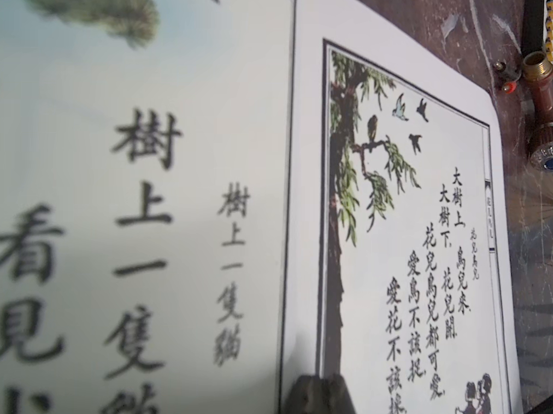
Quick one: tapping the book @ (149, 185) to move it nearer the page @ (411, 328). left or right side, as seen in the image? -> Left
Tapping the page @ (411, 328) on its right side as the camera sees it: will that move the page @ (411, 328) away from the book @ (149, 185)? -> No
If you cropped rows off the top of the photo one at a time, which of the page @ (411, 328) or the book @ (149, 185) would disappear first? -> The book
